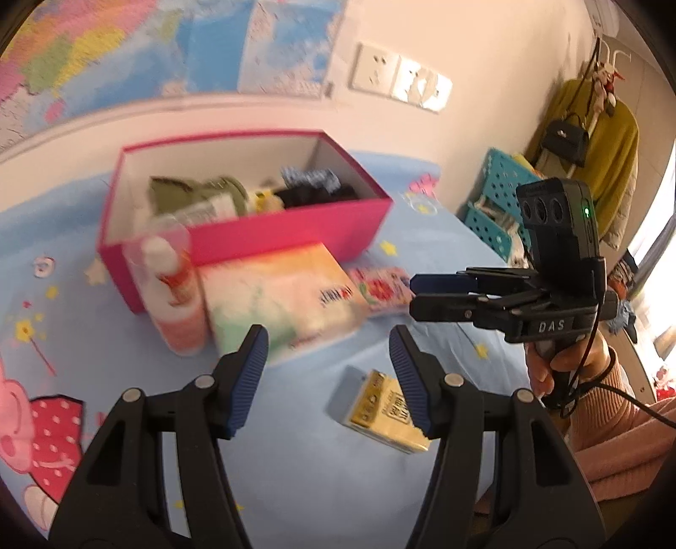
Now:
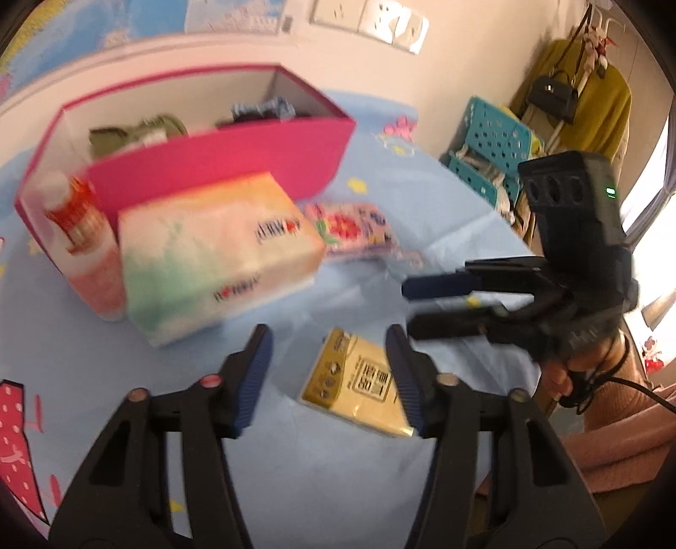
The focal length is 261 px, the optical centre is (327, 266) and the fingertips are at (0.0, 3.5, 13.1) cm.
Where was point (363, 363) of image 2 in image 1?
[393, 396]
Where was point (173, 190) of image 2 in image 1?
[245, 254]
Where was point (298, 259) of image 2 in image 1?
[349, 317]
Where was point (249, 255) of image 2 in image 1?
[315, 315]
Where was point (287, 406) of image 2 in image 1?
[334, 428]
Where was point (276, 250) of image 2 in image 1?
[335, 311]
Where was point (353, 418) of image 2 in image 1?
[385, 436]
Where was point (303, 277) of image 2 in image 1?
[351, 330]
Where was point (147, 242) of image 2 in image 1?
[234, 300]
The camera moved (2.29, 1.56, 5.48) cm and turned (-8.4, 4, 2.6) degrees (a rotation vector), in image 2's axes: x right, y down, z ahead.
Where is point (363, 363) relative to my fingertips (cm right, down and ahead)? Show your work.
Match in image 1: (393, 396)
Lens distortion: too large to triangulate
Estimated depth: about 15.0 cm
Right of the camera: about 2.2 cm
Down from the camera: about 6.0 cm
Offset = (right, down, depth) - fingertips = (2.2, 6.0, 15.0) - (0.0, 3.5, 13.1) = (2.2, 2.5, 1.9) cm
Would closing now pinch that exact spot? no
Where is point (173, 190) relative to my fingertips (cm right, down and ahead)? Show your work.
Match in image 1: (245, 254)
Lens distortion: too large to triangulate
Estimated depth: about 15.5 cm
Right of the camera: about -10.9 cm
Down from the camera: about -5.4 cm
Offset = (right, down, depth) - fingertips = (-10.9, -5.4, 15.5) - (0.0, 3.5, 13.1) = (-10.9, -8.9, 2.4) cm
Would closing now pinch that exact spot? no
